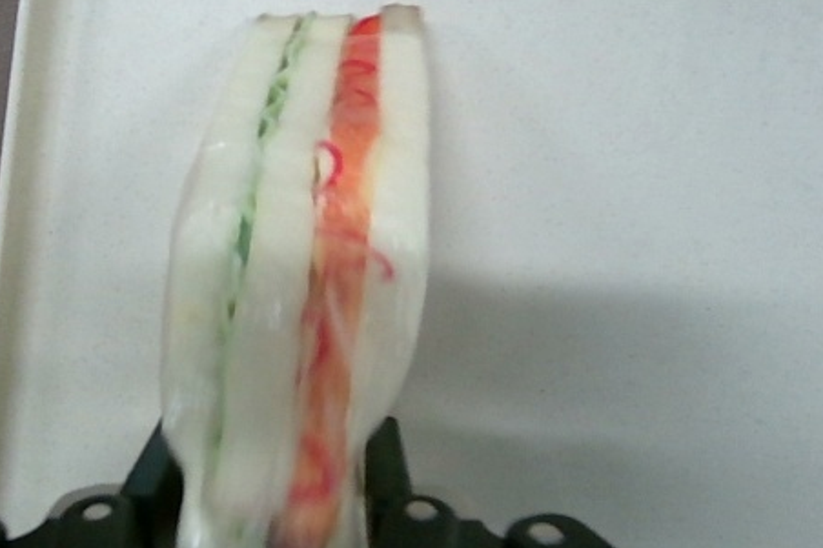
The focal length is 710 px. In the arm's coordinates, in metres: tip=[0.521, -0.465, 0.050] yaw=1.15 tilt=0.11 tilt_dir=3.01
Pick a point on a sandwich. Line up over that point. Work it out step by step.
Sandwich: at (303, 292)
Where the gripper would land: (282, 452)
Gap right in the image ≈ 0.008 m
Gap up in the image ≈ 0.042 m
Image right, in the arm's axes = (cos(yaw), sin(yaw)) = (cos(1.15), sin(1.15)) = (0.408, 0.913)
Image up, in the arm's axes = (-sin(yaw), cos(yaw)) = (-0.913, 0.408)
Move = gap right × image right + gap up × image up = 0.008 × (0.408, 0.913) + 0.042 × (-0.913, 0.408) = (-0.035, 0.024) m
New position = tip + move = (0.521, -0.465) + (-0.035, 0.024) = (0.486, -0.441) m
Distance to move = √((-0.035)² + 0.024²) = 0.042 m
Lined up before the move (within 0.02 m)? 0.042 ≥ 0.02, so no
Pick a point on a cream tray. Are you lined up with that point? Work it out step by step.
Cream tray: at (656, 144)
Where the gripper would land: (282, 452)
Gap right in the image ≈ 0.104 m
Gap up in the image ≈ 0.071 m
Image right, in the arm's axes = (cos(yaw), sin(yaw)) = (cos(1.15), sin(1.15)) = (0.408, 0.913)
Image up, in the arm's axes = (-sin(yaw), cos(yaw)) = (-0.913, 0.408)
Move = gap right × image right + gap up × image up = 0.104 × (0.408, 0.913) + 0.071 × (-0.913, 0.408) = (-0.022, 0.124) m
New position = tip + move = (0.521, -0.465) + (-0.022, 0.124) = (0.499, -0.341) m
Distance to move = √((-0.022)² + 0.124²) = 0.126 m
Lined up (within 0.02 m)? 0.126 ≥ 0.02, so no
